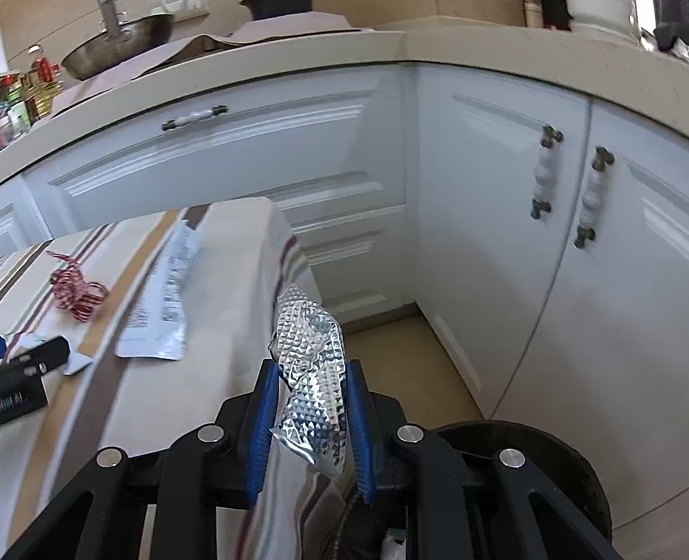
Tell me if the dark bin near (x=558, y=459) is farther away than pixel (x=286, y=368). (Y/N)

Y.

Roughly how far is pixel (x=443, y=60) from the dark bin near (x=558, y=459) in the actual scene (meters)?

0.559

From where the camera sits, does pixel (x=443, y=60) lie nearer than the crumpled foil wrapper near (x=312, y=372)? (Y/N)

N.

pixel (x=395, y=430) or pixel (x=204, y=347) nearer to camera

pixel (x=395, y=430)

